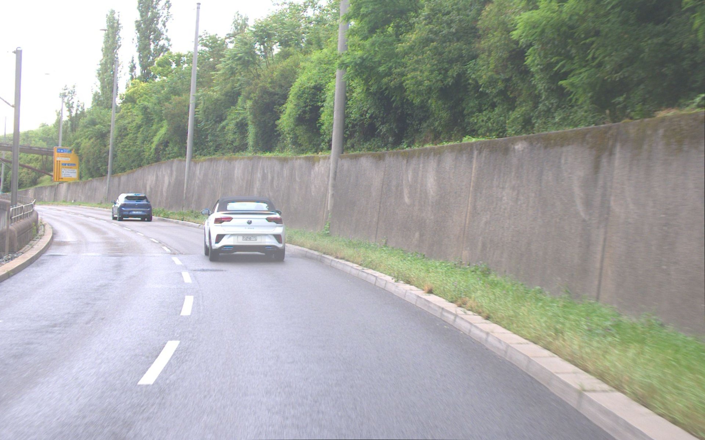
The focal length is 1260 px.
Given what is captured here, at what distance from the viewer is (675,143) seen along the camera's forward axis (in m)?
12.5

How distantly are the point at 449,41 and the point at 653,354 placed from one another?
770 inches

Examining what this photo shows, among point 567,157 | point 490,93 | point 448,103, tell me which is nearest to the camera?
point 567,157

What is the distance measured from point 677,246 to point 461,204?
1153cm

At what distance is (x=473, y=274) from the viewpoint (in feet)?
64.2

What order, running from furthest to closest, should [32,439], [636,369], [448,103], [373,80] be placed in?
1. [373,80]
2. [448,103]
3. [636,369]
4. [32,439]

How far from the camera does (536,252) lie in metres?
17.8

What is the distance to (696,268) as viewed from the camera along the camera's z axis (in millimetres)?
11358

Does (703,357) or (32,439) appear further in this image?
(703,357)

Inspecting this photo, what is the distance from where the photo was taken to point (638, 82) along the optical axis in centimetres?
1964

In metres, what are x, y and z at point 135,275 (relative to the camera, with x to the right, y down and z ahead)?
(-4.02, 1.13, 23.54)

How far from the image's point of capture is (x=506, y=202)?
20048mm

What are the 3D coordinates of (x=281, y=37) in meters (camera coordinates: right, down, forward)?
(-3.47, -8.89, 63.33)

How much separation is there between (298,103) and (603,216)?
3406 centimetres

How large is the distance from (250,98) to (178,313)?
49748mm

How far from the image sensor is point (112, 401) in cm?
965

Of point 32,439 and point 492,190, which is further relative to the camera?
point 492,190

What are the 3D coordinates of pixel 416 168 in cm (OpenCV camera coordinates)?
(151, -106, 2837)

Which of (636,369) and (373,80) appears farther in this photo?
(373,80)

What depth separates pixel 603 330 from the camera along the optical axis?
11194 millimetres

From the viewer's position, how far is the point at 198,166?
70.8m

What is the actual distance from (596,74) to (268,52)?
45397mm

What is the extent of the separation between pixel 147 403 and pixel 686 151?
578 cm
